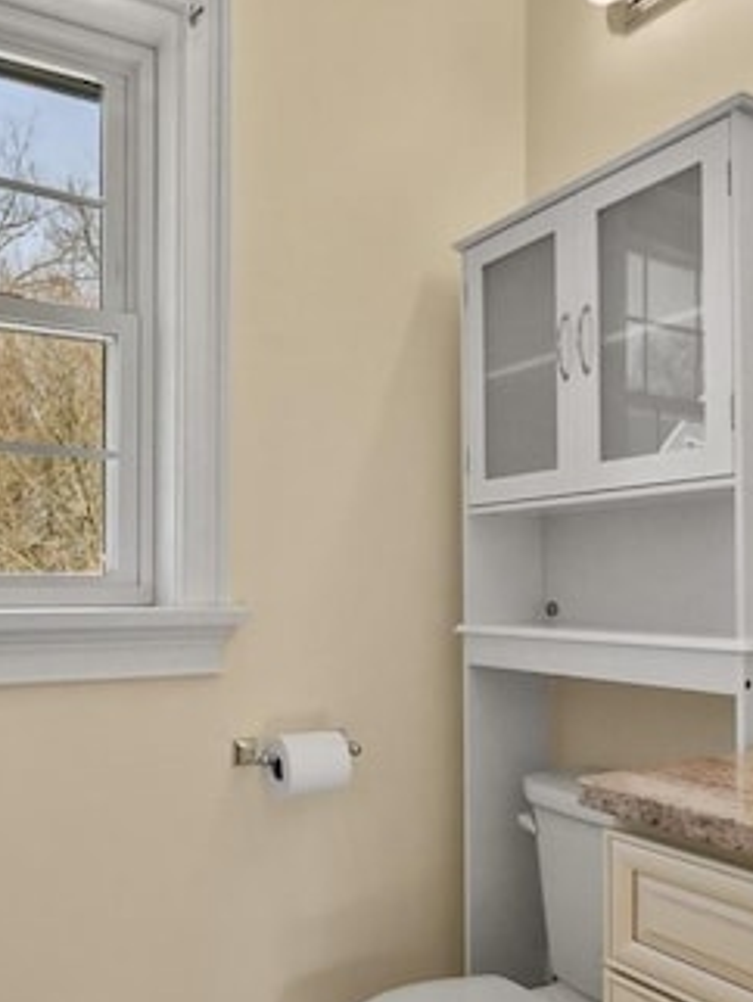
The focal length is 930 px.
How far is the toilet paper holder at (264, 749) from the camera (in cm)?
168.3
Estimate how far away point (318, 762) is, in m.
1.656
